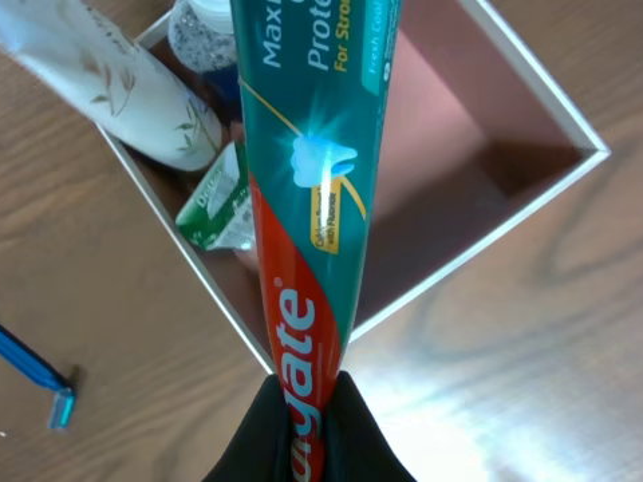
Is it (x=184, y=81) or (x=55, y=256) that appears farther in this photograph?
(x=55, y=256)

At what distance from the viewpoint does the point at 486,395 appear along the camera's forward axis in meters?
0.29

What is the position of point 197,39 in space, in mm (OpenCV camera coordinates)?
(-59, -96, 205)

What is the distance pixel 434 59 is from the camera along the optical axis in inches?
11.20

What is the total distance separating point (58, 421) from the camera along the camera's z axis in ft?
1.00

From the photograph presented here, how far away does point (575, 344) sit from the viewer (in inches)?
11.41

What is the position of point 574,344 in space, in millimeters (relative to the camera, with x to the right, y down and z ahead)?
(164, 68, 290)

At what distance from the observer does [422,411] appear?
0.29 metres

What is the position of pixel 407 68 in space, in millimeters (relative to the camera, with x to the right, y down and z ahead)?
(59, -118, 301)

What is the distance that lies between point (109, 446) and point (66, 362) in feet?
0.23

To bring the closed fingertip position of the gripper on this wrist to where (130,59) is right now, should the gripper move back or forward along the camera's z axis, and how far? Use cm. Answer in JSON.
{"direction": "forward", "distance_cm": 8.9}

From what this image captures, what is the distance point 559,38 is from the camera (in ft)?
0.99

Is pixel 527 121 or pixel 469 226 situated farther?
pixel 469 226

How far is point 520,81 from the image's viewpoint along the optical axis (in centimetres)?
21.8

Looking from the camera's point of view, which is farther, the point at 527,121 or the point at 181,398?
the point at 181,398

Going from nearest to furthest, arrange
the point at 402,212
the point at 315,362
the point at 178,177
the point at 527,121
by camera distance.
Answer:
the point at 315,362 → the point at 527,121 → the point at 178,177 → the point at 402,212

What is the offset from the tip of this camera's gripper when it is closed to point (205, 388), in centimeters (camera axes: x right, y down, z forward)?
(-7.6, 7.0, 20.7)

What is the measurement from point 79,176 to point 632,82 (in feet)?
1.28

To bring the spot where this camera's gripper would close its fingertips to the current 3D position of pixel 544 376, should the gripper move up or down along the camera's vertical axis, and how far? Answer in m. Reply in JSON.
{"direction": "down", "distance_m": 0.055}

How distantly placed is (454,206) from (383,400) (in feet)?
0.46

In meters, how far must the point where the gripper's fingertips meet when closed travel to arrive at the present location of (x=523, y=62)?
0.19

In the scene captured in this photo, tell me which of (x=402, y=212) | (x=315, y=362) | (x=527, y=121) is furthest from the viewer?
(x=402, y=212)

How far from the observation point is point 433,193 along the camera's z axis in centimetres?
29.7

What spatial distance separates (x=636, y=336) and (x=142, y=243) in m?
0.34

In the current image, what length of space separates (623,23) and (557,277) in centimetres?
17.7

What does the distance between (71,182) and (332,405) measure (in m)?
0.31

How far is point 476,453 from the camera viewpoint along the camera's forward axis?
290 mm
